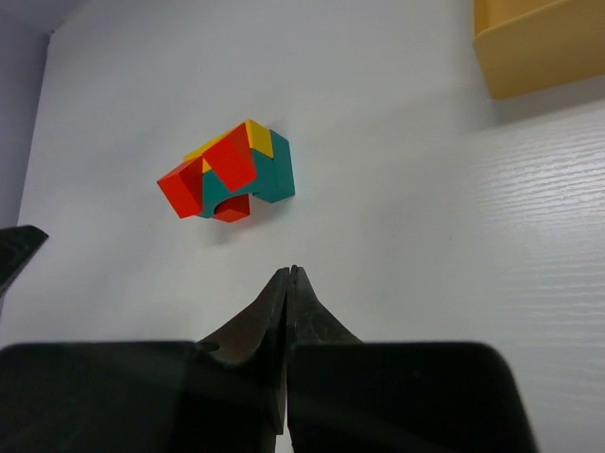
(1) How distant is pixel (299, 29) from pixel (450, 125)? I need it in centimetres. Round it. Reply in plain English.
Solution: Between pixel (450, 125) and pixel (299, 29), the distance is 18 centimetres.
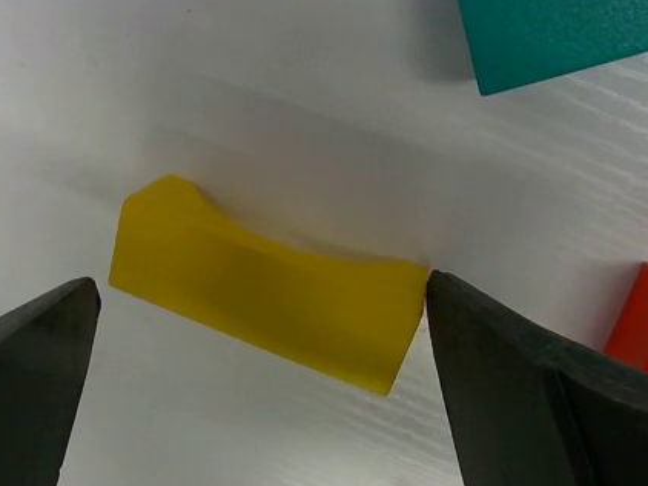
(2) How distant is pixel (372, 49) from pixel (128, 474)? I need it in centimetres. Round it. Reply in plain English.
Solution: Between pixel (128, 474) and pixel (372, 49), the distance is 17 centimetres.
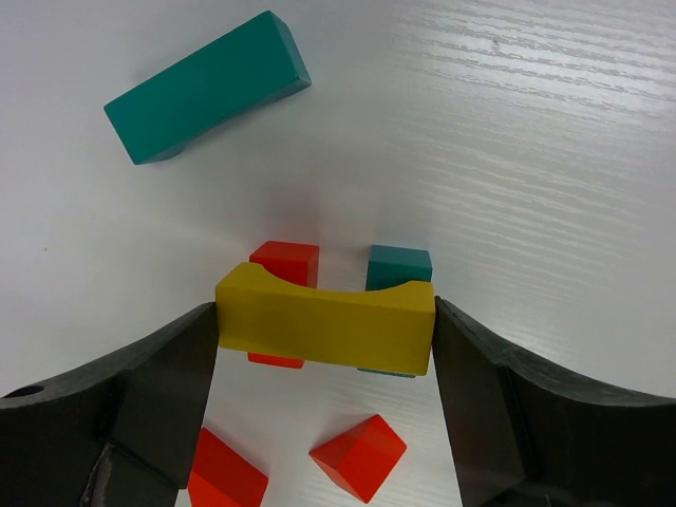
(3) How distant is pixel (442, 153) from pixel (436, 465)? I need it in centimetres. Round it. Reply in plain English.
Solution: Between pixel (436, 465) and pixel (442, 153), the distance is 16 centimetres.
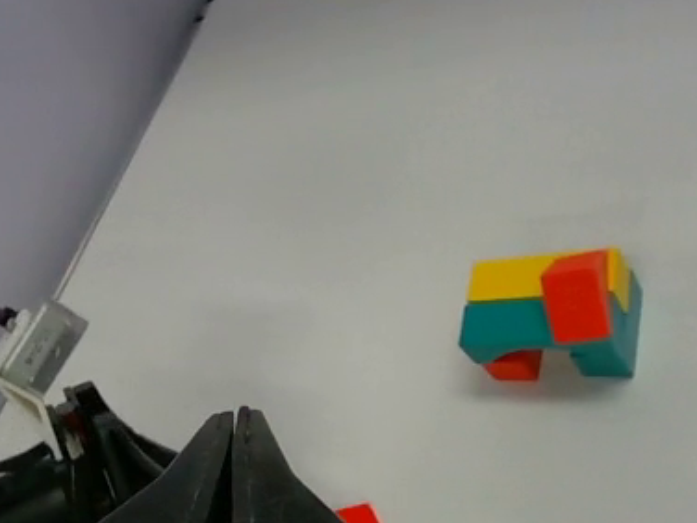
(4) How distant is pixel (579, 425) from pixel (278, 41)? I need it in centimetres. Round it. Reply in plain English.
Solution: Between pixel (278, 41) and pixel (579, 425), the distance is 50 centimetres.
